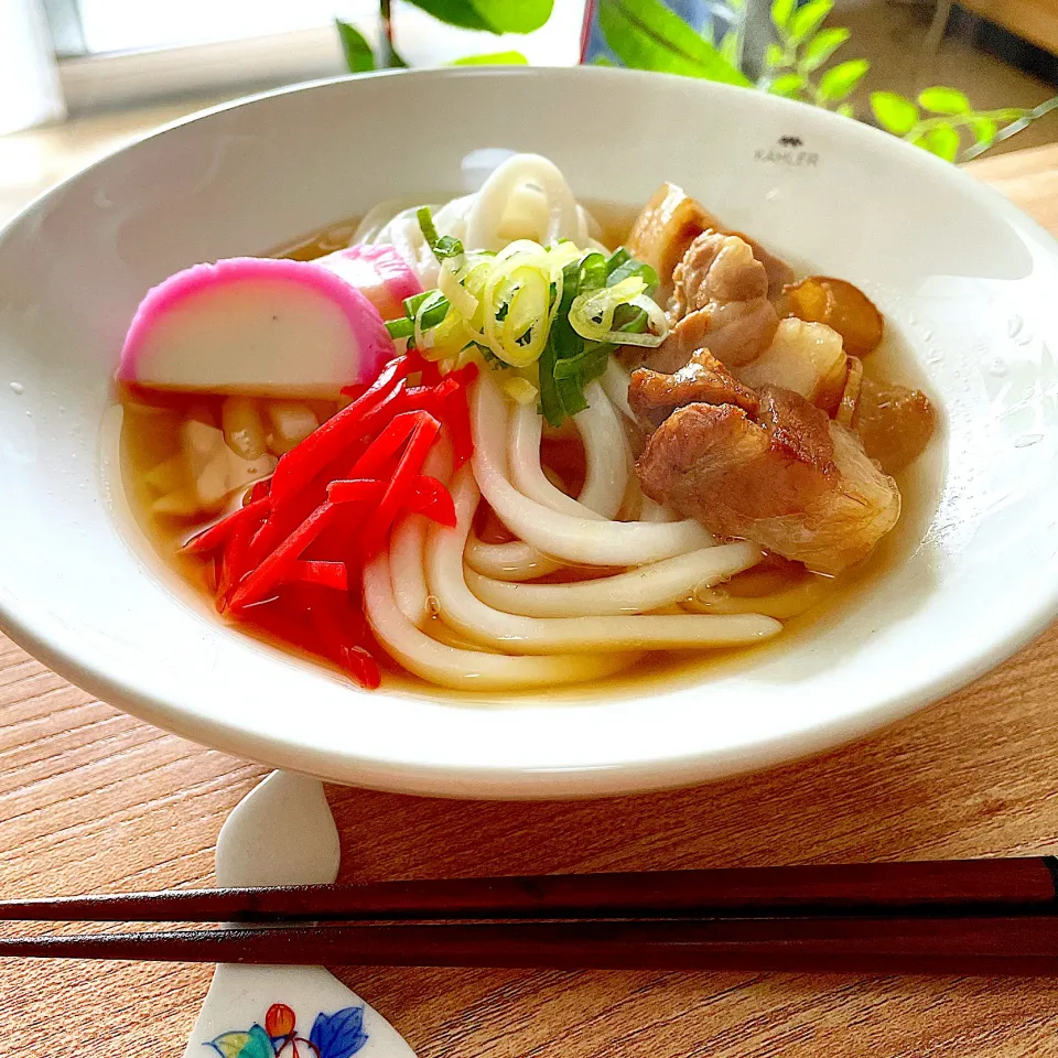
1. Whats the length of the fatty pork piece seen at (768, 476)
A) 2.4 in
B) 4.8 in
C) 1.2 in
A
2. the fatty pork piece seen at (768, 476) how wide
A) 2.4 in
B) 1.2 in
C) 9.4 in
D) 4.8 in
B
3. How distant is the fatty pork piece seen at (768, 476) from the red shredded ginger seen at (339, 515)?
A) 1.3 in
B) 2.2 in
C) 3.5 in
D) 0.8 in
C
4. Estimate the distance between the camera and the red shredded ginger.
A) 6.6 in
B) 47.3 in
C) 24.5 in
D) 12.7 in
D
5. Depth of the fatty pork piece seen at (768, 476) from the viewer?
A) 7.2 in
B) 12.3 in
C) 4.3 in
B
